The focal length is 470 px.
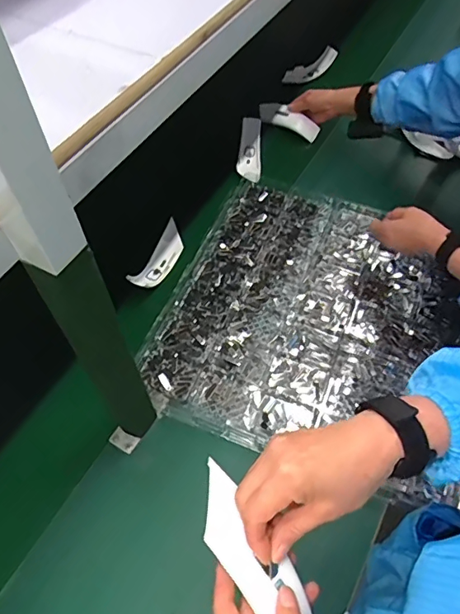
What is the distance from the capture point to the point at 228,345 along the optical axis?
2.554 feet

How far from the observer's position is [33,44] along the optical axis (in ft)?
1.505

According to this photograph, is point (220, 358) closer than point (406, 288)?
Yes

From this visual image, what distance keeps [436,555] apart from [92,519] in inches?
18.88

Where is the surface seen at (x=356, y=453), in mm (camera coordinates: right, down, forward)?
(90, 104, 338)

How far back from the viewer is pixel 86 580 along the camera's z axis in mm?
609

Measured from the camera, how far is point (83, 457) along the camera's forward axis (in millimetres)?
911

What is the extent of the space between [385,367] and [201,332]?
0.302 m

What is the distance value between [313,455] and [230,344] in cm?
45.1

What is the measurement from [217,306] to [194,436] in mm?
230

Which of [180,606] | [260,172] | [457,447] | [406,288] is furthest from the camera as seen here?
[260,172]

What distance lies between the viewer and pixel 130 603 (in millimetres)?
594

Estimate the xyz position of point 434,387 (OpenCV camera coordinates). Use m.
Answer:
(0.166, 0.065, 0.384)

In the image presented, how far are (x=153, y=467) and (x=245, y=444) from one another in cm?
13.6

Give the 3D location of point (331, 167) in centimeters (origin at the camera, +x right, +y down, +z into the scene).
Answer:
(23.6, -32.4, 110.1)

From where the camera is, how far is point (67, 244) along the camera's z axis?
14.76 inches

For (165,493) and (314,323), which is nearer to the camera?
(165,493)

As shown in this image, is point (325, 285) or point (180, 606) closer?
point (180, 606)

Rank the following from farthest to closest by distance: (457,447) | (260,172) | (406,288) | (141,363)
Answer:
(260,172)
(406,288)
(141,363)
(457,447)

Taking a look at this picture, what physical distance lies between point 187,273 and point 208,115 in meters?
0.429

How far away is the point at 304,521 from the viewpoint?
1.133 ft

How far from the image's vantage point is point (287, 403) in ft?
2.360

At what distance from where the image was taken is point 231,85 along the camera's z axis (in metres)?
1.130
